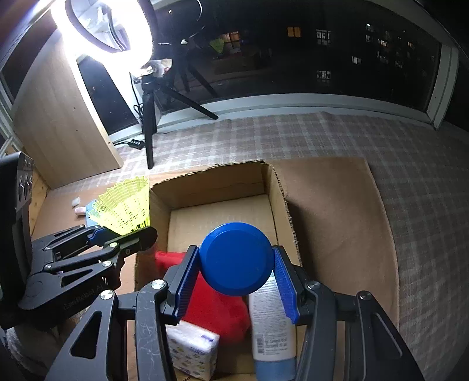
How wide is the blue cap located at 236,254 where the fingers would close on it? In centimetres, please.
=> roughly 4.4 cm
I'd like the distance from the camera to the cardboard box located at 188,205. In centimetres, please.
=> roughly 26.9 cm
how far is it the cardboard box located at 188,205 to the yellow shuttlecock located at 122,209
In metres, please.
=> roughly 0.131 m
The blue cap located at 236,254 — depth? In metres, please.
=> roughly 0.105 m
